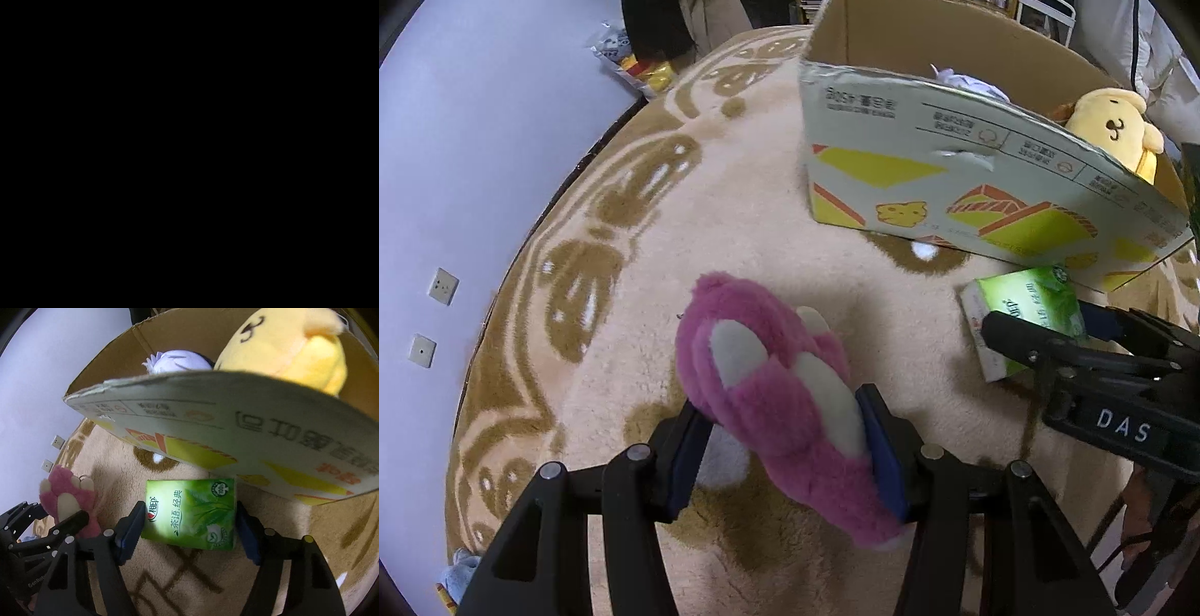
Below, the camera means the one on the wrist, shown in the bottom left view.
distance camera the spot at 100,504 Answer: 15.6 centimeters
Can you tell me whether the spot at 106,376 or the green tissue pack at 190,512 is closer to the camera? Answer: the green tissue pack at 190,512
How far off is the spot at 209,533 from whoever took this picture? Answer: 9.1 centimeters
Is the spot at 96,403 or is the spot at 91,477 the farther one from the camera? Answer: the spot at 91,477
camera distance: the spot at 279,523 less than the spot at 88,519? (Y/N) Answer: Y
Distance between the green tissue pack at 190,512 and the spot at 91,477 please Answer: 16.7 centimeters
